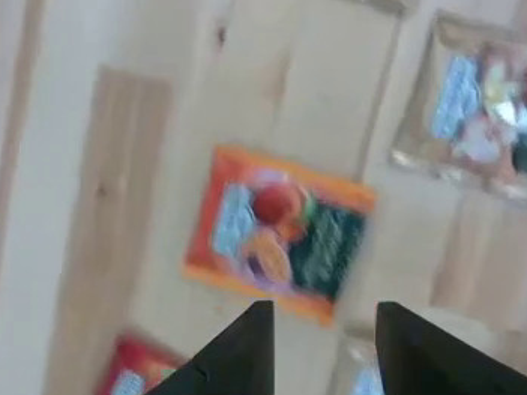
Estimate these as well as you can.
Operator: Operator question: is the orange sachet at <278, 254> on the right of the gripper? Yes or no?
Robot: No
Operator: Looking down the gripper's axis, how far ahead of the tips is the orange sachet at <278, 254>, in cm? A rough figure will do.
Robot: 11 centimeters
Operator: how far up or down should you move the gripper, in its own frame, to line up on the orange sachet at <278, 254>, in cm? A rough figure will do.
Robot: Down: 3 centimeters
